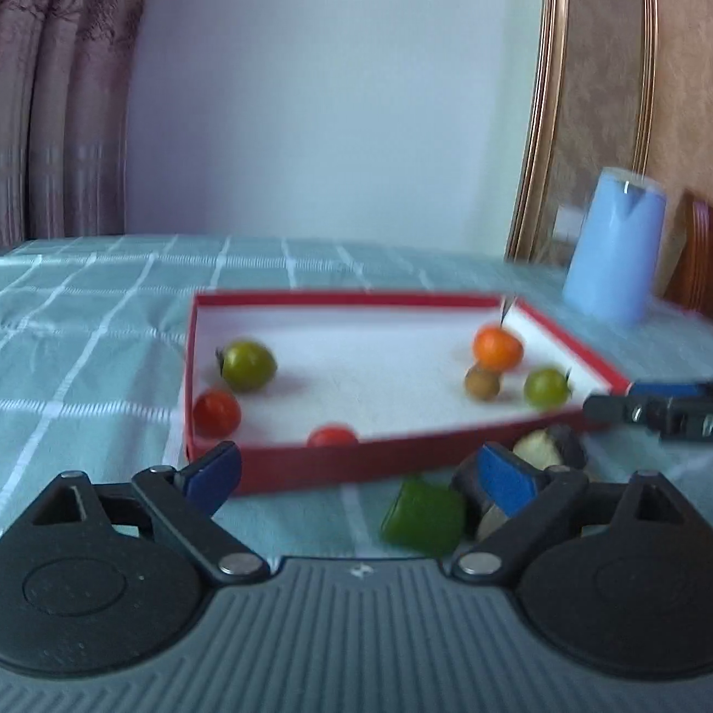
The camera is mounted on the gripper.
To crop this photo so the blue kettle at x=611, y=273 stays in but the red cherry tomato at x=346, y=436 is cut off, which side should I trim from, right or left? Left
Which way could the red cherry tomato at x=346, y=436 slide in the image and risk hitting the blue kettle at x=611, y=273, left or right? Right
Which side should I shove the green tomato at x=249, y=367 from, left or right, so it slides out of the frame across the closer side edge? Right
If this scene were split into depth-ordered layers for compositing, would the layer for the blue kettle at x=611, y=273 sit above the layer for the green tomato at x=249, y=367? No
